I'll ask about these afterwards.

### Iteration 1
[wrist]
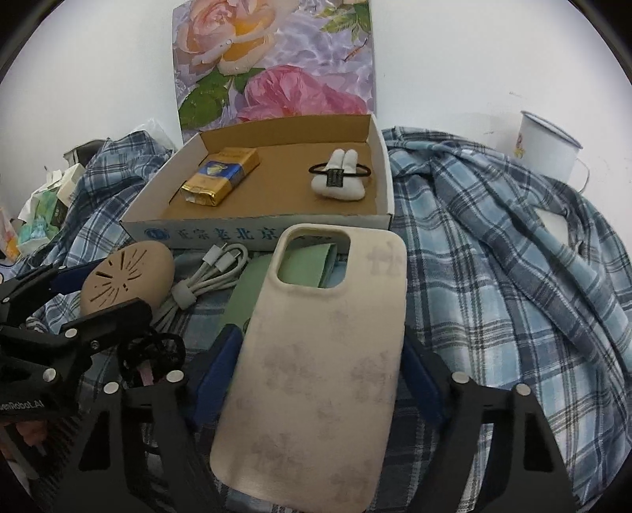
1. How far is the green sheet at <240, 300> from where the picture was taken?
The green sheet at <240, 300> sits about 14.8 centimetres away.
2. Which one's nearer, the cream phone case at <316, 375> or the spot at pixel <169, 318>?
That's the cream phone case at <316, 375>.
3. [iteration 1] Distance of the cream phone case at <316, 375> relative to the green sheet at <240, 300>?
It comes to 7.7 centimetres.

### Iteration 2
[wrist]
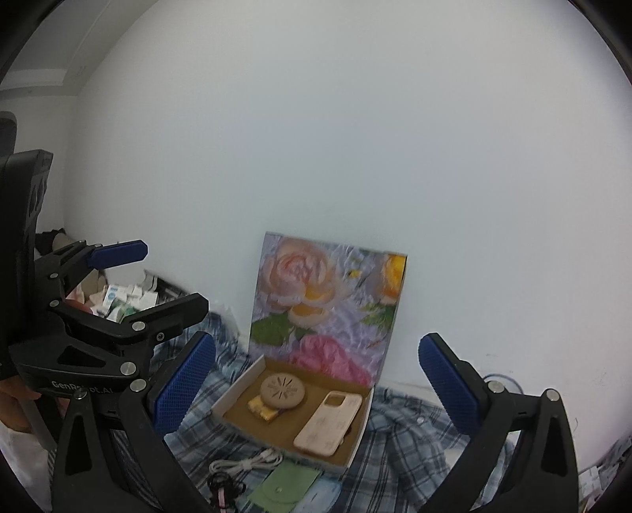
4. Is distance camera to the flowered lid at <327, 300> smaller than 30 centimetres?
Nope

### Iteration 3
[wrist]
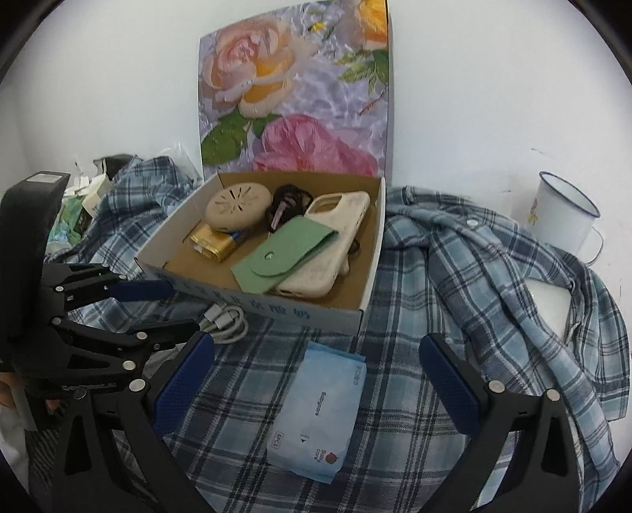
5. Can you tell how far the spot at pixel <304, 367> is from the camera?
Its depth is about 13.9 centimetres.
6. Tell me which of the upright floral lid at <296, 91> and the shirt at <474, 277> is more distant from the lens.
The upright floral lid is the more distant one.

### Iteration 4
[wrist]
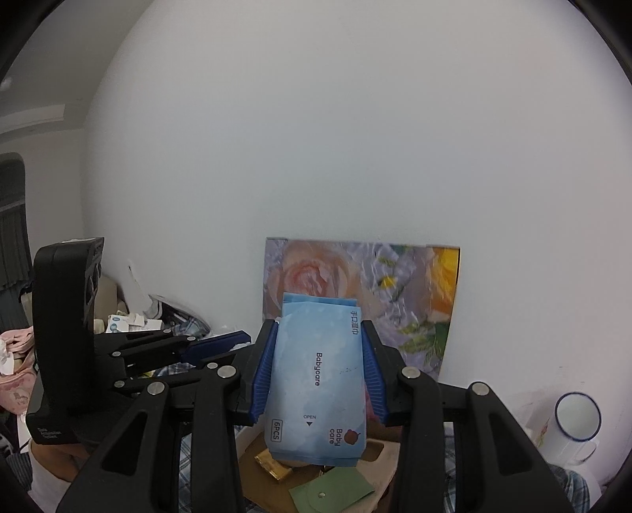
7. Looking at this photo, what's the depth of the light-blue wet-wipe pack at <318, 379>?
The camera is 9.5 centimetres from the light-blue wet-wipe pack at <318, 379>.
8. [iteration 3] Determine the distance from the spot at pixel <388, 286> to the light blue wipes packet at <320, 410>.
They're about 13.4 centimetres apart.
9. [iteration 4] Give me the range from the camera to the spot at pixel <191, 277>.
Depth: 56.2 centimetres.
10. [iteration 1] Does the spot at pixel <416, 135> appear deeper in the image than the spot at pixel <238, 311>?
Yep
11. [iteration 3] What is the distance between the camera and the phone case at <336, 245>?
I'd say 21.1 centimetres.
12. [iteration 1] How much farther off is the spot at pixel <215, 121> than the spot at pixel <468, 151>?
By about 8.9 centimetres.
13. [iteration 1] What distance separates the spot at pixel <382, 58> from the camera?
Somewhere near 24.5 centimetres.
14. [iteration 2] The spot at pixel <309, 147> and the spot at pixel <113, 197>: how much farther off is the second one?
The gap is 36.3 centimetres.
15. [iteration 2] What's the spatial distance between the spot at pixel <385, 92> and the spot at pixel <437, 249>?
I get 32.4 centimetres.
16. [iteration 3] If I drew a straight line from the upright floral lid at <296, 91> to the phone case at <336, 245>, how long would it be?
About 21.0 centimetres apart.
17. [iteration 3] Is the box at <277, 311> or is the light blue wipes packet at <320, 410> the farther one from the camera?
The box is more distant.
